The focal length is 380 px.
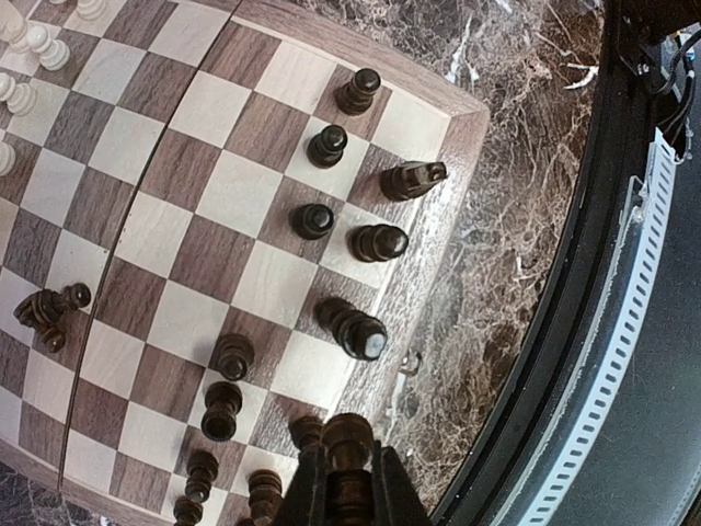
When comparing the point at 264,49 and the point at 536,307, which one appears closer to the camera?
the point at 264,49

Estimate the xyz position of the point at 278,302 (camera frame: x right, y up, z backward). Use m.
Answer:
(-0.027, -0.017, -0.162)

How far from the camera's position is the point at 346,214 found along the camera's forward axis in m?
0.167

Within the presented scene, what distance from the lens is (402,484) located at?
70 mm

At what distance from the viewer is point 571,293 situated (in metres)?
0.226

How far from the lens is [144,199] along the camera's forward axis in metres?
0.147

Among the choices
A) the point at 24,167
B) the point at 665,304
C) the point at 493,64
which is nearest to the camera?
the point at 24,167

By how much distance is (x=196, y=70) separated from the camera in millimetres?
149

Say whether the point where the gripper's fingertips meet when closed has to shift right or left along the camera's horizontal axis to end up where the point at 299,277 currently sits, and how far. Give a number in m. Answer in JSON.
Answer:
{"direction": "left", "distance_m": 0.021}

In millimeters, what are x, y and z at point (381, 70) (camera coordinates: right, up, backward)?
(20, 95, -167)

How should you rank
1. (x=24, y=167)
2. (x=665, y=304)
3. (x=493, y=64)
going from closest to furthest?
(x=24, y=167), (x=493, y=64), (x=665, y=304)

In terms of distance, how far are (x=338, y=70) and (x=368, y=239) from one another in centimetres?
8.6

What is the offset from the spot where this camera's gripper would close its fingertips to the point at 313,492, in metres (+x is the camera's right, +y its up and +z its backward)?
(-0.008, 0.009, 0.027)

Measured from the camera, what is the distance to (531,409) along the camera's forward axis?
224 millimetres

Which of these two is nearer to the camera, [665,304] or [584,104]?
[584,104]

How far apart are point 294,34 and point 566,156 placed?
19.5 centimetres

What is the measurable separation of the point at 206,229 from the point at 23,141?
0.110 metres

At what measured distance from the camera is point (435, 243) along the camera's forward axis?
6.97 inches

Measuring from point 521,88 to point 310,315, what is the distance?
0.201m

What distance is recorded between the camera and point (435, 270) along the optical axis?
177 mm

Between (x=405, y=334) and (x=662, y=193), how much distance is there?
0.930ft

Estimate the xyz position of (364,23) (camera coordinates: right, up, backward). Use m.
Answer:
(0.014, 0.142, -0.190)

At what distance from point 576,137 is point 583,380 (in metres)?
0.178

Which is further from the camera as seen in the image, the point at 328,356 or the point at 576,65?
the point at 576,65

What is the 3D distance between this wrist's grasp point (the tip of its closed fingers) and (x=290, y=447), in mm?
85

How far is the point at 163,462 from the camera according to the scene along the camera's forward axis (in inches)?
5.98

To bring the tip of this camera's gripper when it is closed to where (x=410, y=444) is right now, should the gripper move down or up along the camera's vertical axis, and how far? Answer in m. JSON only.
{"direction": "down", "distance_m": 0.053}
